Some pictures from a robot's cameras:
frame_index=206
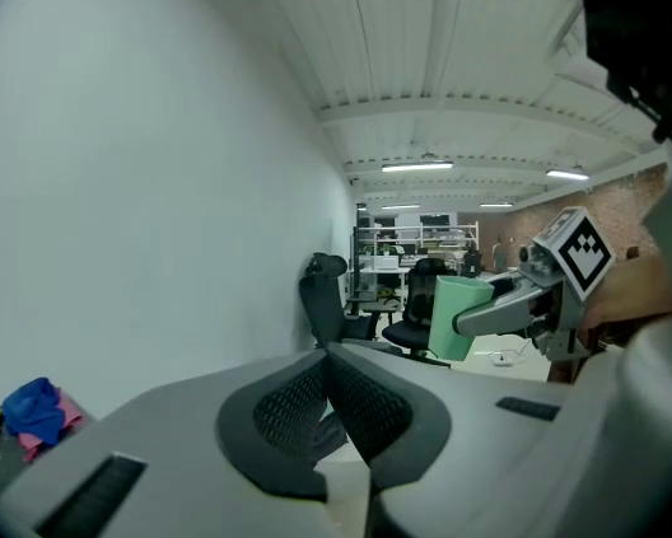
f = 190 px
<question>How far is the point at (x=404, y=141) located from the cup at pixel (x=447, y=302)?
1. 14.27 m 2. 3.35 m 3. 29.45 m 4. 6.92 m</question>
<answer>2</answer>
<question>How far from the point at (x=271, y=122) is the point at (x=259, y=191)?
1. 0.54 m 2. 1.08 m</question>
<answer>1</answer>
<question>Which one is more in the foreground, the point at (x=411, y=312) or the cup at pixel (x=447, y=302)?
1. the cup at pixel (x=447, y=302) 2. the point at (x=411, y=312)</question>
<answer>1</answer>
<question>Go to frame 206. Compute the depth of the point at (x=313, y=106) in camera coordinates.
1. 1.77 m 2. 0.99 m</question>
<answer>1</answer>
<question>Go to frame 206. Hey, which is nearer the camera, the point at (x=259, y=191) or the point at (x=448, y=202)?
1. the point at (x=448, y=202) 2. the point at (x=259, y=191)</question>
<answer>2</answer>
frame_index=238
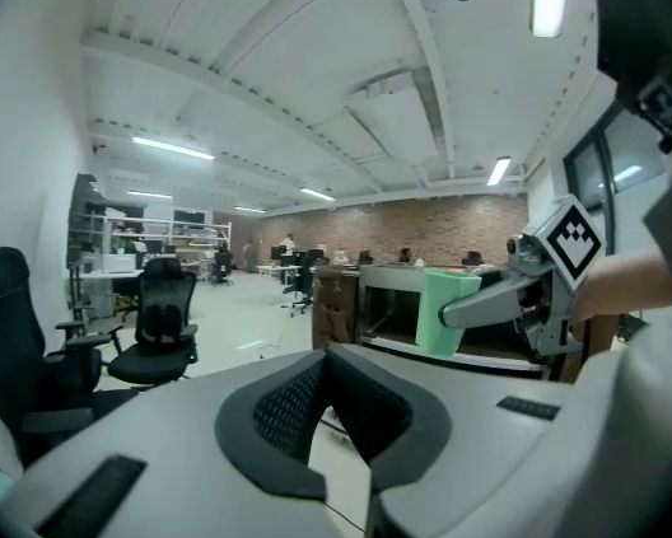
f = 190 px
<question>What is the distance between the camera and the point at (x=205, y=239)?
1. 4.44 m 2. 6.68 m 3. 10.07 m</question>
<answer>1</answer>
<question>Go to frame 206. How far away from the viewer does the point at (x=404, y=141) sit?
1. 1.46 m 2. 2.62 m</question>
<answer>2</answer>
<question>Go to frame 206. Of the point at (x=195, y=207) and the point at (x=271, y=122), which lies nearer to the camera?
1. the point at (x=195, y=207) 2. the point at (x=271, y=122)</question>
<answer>1</answer>
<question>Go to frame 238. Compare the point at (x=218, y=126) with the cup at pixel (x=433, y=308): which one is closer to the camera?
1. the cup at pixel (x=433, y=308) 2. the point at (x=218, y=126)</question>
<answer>1</answer>
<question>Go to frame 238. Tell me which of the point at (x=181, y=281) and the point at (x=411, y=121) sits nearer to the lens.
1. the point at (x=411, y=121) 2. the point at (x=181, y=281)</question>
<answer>2</answer>
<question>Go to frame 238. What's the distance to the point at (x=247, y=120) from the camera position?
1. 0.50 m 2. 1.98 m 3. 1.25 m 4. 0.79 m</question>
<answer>2</answer>
